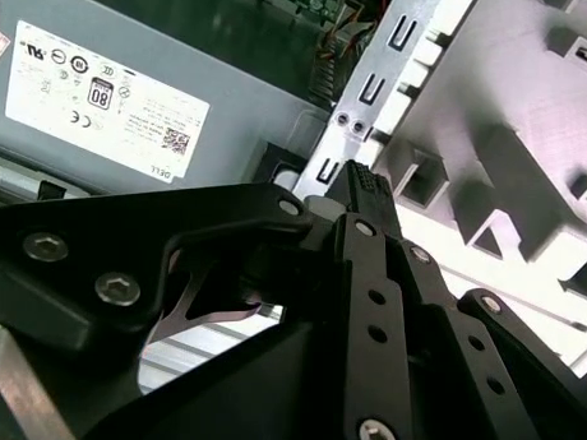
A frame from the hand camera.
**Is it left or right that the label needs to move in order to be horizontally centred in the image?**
Right

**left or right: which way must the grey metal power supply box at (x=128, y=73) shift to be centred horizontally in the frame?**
Right

